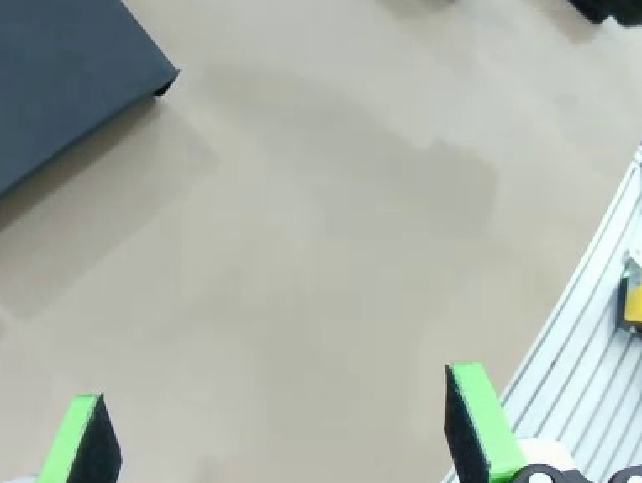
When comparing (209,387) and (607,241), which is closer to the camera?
(209,387)

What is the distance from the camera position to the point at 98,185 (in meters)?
0.474

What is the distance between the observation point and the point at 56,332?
1.375 feet

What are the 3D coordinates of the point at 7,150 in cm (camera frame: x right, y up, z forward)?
(-22.1, 6.4, 39.0)

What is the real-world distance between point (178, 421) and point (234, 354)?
0.068 meters

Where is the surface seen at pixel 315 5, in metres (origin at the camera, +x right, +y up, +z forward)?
(-0.004, 0.255, 0.630)

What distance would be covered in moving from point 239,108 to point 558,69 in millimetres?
437

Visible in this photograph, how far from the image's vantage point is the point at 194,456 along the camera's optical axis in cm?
41.9

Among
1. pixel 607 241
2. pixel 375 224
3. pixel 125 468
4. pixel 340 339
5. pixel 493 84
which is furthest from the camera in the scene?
pixel 607 241

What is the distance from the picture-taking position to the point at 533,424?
67.8 centimetres

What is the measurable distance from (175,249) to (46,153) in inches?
5.07

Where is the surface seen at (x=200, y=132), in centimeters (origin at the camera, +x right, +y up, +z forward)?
(-10.5, 9.6, 52.3)

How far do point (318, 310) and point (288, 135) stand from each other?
165mm

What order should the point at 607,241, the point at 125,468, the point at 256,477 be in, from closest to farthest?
1. the point at 125,468
2. the point at 256,477
3. the point at 607,241

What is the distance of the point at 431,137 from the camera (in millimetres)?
607

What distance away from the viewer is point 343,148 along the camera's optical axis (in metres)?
0.566

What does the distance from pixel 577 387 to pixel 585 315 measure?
0.102 metres

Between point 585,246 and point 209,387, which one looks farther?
point 585,246

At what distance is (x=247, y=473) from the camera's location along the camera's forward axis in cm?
42.7

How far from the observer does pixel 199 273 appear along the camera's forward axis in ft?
1.555

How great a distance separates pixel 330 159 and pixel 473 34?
28.5cm

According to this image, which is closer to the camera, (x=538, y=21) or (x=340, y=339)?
(x=340, y=339)

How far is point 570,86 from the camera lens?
2.375 ft
